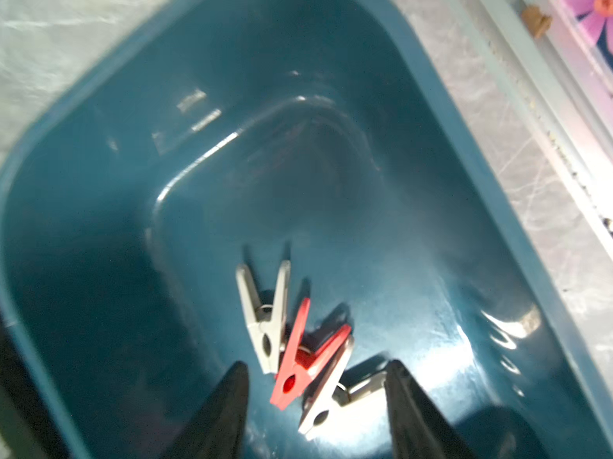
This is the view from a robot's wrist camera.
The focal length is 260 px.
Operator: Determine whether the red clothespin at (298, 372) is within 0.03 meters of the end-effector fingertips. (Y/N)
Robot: N.
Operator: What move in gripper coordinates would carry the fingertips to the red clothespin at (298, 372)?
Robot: 0.006 meters to the left, 0.037 meters down, 0.028 meters forward.
